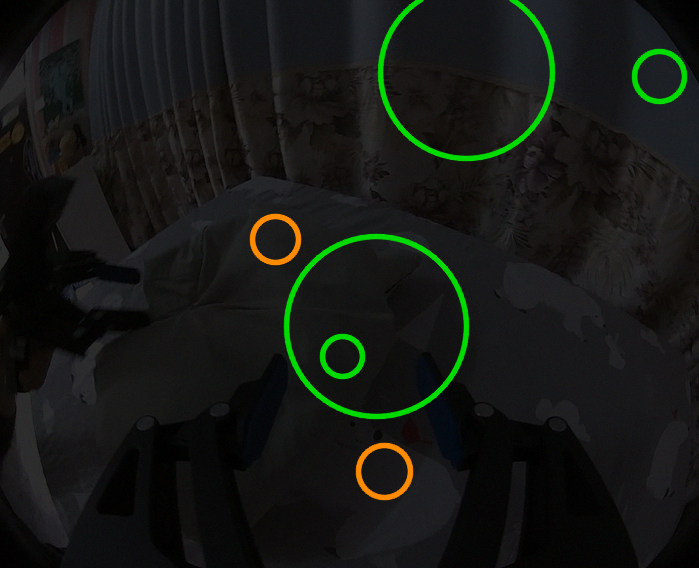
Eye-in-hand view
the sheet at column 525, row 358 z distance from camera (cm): 23
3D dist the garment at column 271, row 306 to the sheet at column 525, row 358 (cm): 25
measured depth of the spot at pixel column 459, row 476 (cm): 16
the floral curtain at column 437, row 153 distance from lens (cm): 39
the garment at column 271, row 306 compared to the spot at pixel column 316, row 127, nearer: garment at column 271, row 306
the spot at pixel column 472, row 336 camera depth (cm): 26
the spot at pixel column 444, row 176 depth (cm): 42
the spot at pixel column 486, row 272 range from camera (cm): 32
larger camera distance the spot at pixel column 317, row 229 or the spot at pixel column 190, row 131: spot at pixel column 190, row 131
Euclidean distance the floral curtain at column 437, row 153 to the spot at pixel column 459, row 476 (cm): 44
